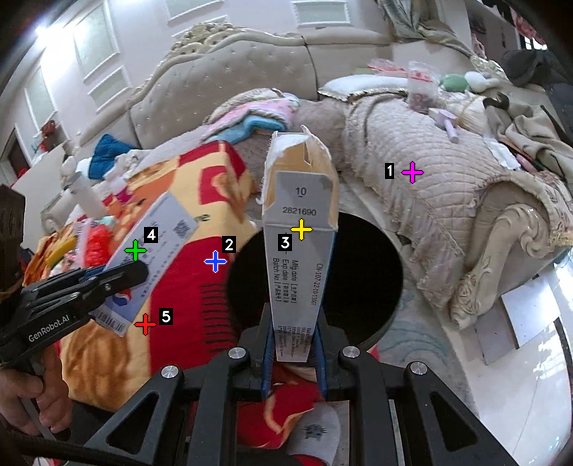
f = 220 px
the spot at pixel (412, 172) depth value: 59.8 centimeters
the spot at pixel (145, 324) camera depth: 20.6 centimeters
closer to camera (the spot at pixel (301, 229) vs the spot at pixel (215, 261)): the spot at pixel (301, 229)
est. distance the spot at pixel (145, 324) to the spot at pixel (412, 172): 76.9 centimeters
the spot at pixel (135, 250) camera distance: 14.3 centimeters
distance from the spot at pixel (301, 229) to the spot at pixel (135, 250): 14.8 centimeters
